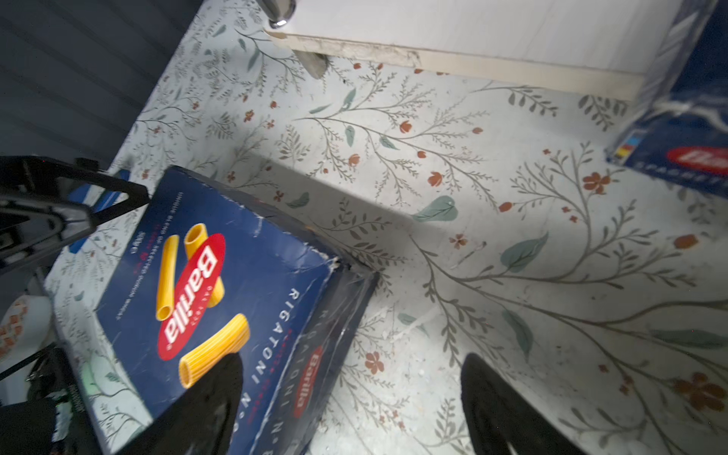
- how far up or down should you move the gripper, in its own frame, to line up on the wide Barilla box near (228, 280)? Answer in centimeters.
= down 2.1
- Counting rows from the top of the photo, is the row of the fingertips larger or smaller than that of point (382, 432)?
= smaller
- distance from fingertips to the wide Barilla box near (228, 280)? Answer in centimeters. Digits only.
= 11.0
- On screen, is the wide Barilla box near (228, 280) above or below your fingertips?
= above
